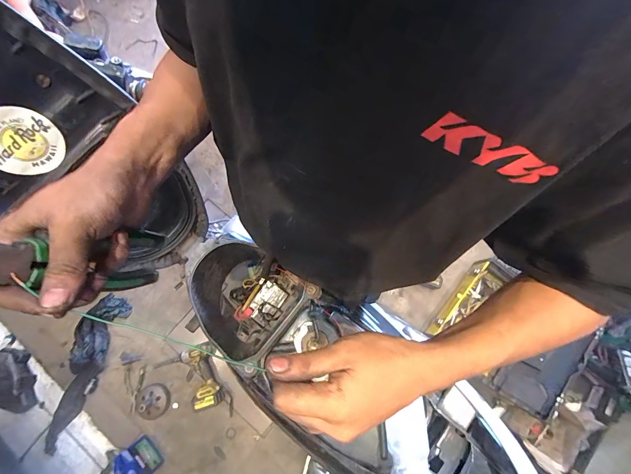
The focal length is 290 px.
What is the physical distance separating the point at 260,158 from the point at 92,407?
1.702 meters

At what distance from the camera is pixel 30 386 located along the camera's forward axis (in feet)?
4.739

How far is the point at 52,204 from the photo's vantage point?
0.194 metres

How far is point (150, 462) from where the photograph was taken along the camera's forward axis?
1246mm

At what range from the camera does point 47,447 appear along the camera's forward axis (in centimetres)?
134.9

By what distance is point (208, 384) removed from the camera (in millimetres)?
1280

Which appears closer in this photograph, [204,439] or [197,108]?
[197,108]

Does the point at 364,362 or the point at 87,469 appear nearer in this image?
the point at 364,362

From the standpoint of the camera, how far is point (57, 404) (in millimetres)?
1414

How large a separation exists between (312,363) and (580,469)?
1.712 metres

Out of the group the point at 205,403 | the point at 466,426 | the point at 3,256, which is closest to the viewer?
the point at 3,256

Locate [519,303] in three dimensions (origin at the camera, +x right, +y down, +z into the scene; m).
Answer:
(0.201, 0.066, 0.289)

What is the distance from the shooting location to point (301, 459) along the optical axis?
1.314 metres

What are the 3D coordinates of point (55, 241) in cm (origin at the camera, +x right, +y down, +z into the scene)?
(-17.0, 0.3, 19.1)

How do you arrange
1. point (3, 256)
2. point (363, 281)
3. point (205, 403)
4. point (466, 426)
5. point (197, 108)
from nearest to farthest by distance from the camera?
point (3, 256)
point (197, 108)
point (363, 281)
point (466, 426)
point (205, 403)

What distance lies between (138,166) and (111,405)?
159.7 centimetres

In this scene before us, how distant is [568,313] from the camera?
280 millimetres

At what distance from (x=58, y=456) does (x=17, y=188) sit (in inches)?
62.85

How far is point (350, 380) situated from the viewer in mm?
219

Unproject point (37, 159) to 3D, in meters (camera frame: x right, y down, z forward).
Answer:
(-0.422, -0.118, 0.444)

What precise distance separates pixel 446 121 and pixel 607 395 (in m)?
1.755

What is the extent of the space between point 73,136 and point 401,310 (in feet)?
4.563

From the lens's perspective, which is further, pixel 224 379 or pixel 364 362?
pixel 224 379
